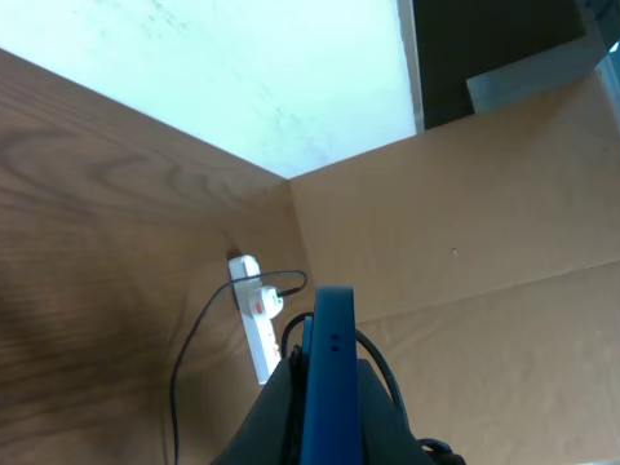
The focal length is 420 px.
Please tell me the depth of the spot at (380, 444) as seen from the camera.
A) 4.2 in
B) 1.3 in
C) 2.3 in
C)
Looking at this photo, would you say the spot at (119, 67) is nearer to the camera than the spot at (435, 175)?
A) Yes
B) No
A)
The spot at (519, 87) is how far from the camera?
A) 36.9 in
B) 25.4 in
A)
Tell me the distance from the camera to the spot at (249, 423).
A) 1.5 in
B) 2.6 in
B)
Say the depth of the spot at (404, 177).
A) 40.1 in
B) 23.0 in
A)
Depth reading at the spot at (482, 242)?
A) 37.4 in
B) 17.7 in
A)
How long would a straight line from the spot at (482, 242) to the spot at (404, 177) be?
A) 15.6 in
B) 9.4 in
B)
